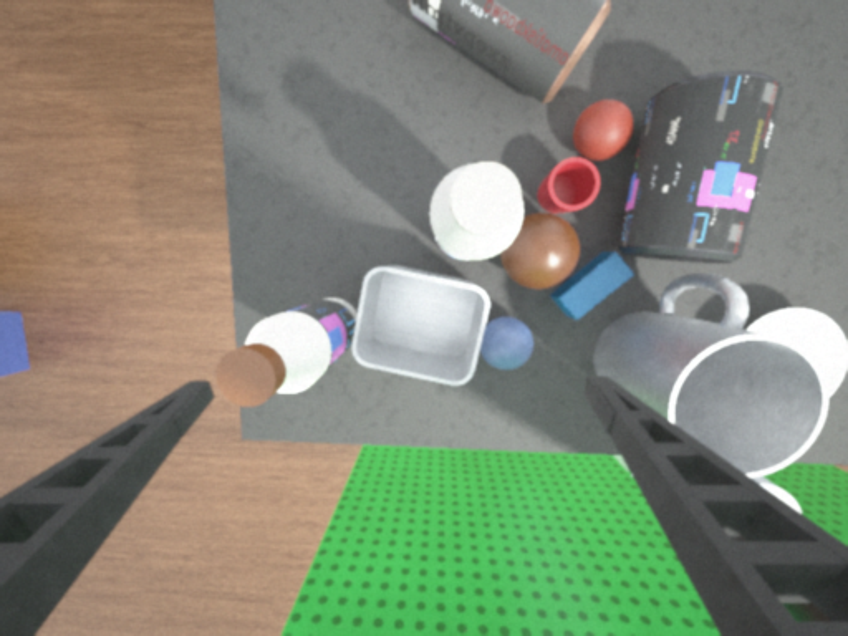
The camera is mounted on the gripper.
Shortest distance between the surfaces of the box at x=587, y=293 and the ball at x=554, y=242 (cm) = 1
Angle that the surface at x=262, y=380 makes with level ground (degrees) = 0
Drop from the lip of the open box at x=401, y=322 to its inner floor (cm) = 6
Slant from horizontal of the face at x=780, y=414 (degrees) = 90
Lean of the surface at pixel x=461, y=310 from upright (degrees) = 90
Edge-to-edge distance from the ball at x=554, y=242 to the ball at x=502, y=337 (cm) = 3
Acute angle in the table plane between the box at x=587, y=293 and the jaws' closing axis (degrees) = 40
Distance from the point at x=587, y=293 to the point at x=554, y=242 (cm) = 6
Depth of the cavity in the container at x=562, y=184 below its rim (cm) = 3
